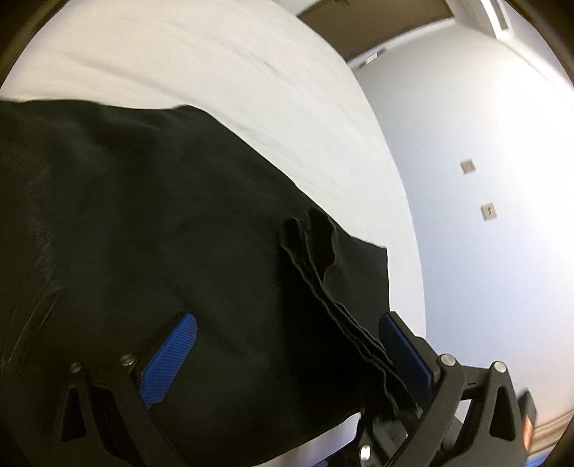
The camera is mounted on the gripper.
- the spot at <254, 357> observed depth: 13.6 cm
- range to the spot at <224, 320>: 13.2 cm
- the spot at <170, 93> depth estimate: 14.1 cm
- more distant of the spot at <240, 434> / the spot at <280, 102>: The spot at <280, 102>
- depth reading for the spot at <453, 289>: 109.8 cm
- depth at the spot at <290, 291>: 16.8 cm
